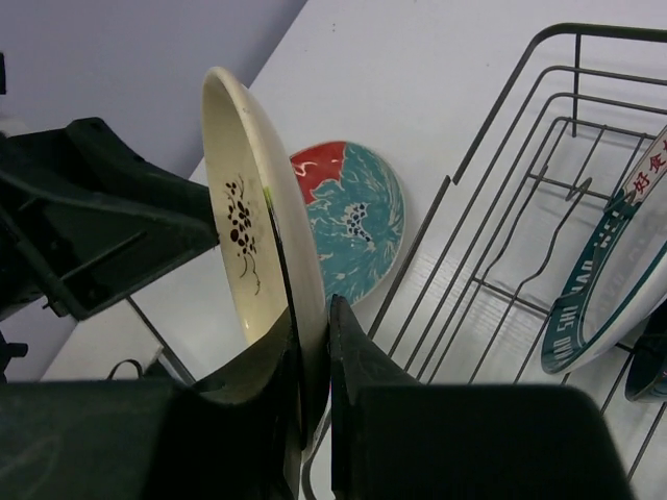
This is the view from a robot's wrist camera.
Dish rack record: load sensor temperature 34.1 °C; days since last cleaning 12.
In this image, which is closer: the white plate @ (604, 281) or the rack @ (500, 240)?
the white plate

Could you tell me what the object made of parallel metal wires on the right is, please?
It is a wire dish rack.

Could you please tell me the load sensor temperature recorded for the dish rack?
34.1 °C

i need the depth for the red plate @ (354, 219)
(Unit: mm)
458 mm

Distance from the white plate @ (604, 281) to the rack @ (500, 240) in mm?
104 mm

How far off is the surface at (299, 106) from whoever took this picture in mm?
559 mm

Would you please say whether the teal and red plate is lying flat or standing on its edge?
Lying flat

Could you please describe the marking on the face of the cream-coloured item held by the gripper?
It has a dark floral design with small blossoms and a thin, trailing stem.

